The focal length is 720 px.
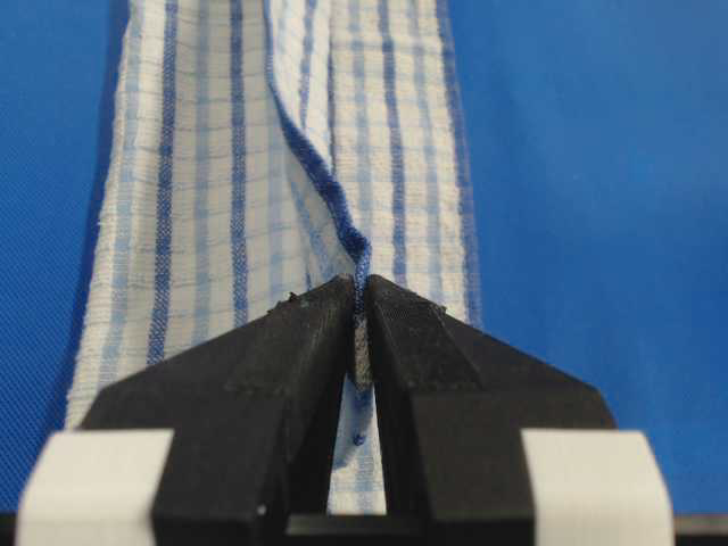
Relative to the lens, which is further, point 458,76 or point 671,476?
point 458,76

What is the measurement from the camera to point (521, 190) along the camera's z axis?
30.2cm

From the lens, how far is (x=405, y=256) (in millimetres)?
272

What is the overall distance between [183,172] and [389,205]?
7.9cm

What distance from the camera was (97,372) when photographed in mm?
231

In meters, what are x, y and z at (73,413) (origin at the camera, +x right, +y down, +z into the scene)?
(-0.086, 0.045, 0.225)

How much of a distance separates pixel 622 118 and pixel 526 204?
0.07 metres

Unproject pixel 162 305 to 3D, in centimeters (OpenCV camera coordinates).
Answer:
(-6.5, 1.3, 24.8)

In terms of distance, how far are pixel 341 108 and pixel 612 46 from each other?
0.481 ft

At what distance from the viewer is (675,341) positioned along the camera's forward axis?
28.1 centimetres

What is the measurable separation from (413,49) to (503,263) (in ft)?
0.35

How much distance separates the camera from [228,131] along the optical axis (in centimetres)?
28.2

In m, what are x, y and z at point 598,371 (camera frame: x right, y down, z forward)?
(0.092, 0.038, 0.269)

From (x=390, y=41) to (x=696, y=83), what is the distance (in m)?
0.15

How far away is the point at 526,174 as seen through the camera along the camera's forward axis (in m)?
0.31

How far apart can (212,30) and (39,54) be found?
71 mm

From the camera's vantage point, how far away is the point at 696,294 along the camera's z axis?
0.29 m

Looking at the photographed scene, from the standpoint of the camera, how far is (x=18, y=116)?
0.28 metres

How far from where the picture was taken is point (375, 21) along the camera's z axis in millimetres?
322
